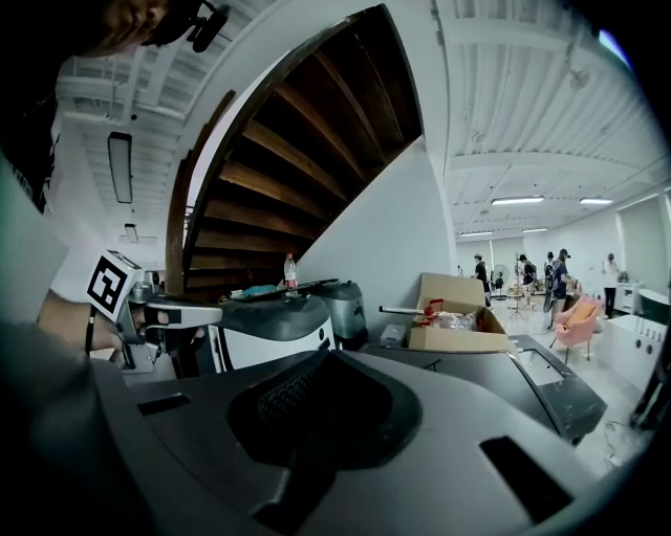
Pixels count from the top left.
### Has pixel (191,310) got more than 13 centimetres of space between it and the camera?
Yes.

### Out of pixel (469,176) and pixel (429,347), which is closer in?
Pixel (429,347).

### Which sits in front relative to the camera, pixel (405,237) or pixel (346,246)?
Pixel (405,237).

